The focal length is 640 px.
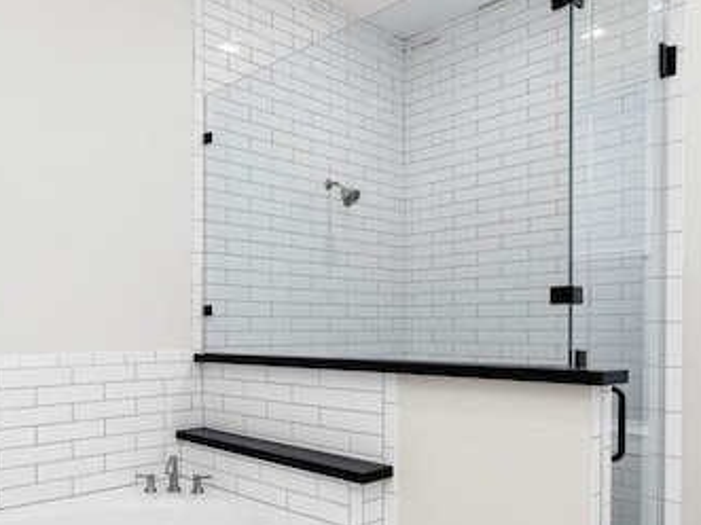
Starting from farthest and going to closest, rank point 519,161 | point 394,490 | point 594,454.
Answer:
point 519,161 → point 394,490 → point 594,454

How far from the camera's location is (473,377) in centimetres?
191

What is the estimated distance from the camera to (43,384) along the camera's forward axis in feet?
7.32

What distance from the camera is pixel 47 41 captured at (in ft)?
7.79

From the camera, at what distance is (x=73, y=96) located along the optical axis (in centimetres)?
243

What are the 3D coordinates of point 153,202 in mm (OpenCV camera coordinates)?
(-852, -258, 2691)

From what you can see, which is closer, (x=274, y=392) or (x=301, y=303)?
(x=274, y=392)

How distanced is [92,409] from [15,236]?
29.0 inches

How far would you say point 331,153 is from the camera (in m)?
3.27

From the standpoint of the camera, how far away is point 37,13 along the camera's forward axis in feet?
7.71

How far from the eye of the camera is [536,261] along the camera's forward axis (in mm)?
2453

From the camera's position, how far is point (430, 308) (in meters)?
3.01

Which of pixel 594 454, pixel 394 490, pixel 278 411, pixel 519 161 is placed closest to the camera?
pixel 594 454

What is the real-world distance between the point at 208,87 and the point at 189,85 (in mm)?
104

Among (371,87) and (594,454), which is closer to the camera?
(594,454)

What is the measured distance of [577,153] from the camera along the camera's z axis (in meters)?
2.06

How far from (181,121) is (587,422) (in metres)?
2.04

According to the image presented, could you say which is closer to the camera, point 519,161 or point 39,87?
point 39,87

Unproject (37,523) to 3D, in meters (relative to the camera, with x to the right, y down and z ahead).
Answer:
(-1.11, 0.93, 2.05)

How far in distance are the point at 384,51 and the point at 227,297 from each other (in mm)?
1504

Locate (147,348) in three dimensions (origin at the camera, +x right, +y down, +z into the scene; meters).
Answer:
(-0.87, 0.37, 2.62)

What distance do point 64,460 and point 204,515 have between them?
0.59 meters

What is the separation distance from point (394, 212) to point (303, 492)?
1603 millimetres
